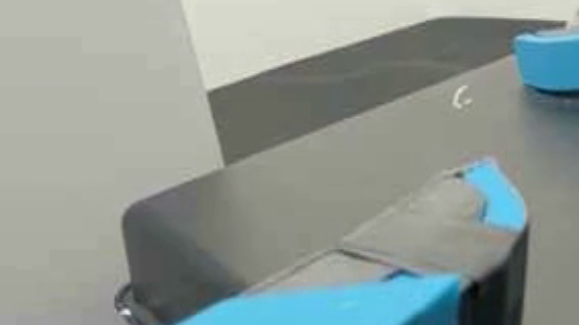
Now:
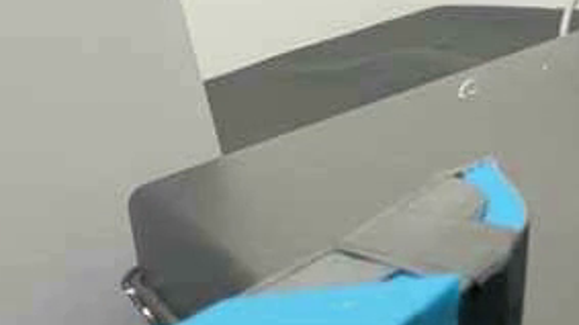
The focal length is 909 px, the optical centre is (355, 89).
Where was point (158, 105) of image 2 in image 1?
[159, 115]
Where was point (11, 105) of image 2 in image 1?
[11, 114]
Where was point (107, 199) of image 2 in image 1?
[107, 209]
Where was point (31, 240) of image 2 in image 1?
[30, 250]
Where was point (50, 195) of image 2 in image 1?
[49, 205]
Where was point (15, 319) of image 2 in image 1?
out of view
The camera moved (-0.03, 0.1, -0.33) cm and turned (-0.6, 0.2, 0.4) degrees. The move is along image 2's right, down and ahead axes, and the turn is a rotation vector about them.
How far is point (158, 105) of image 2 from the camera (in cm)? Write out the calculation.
In image 1: (159, 115)
Lens distortion: small
Corrected for the turn = (159, 115) rotated by (0.6, -0.2, -0.4) degrees = (156, 107)
Disparity in x = 156 − 158 = -2 px, too small to triangulate
Depth by eye ≈ 49.4 cm
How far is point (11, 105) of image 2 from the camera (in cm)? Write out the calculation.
In image 1: (11, 114)
Lens distortion: small
Corrected for the turn = (11, 114) rotated by (0.6, -0.2, -0.4) degrees = (8, 107)
Disparity in x = 8 − 11 = -3 px, too small to triangulate
Depth by eye ≈ 45.0 cm
